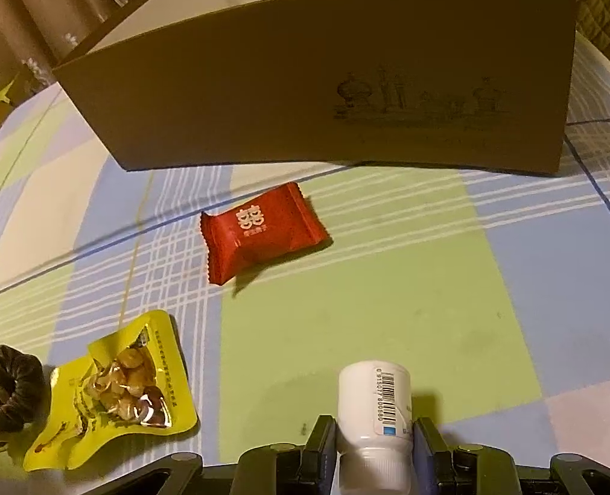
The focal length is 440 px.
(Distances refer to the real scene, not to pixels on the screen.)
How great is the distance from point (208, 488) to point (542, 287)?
17.7cm

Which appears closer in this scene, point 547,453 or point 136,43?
point 547,453

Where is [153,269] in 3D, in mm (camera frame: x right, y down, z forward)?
(-102, 12, 291)

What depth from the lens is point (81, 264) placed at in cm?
32.5

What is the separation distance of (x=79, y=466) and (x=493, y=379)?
21.7cm

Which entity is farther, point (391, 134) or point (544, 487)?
point (391, 134)

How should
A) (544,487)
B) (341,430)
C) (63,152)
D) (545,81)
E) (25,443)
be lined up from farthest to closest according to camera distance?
(63,152)
(25,443)
(545,81)
(341,430)
(544,487)

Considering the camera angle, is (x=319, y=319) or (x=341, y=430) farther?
(x=319, y=319)

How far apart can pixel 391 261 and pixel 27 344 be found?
277mm

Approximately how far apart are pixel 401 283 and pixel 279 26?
14.8 centimetres

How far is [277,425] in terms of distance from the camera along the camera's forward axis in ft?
0.64

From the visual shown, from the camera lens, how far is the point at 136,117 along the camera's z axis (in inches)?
12.28

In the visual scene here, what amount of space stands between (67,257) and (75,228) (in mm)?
31

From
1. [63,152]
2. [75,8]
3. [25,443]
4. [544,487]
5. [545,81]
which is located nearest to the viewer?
[544,487]

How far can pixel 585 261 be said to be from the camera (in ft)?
0.64

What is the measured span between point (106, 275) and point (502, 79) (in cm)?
28.1

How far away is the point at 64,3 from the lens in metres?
1.33

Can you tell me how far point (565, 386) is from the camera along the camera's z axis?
0.528ft

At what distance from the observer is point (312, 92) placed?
247mm

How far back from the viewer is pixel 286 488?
90 mm

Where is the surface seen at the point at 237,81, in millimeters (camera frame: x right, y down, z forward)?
(-42, -100, 256)

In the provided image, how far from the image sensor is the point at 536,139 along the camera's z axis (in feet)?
0.71

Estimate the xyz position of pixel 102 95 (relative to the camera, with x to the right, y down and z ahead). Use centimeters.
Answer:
(-15.2, -11.7, 30.0)
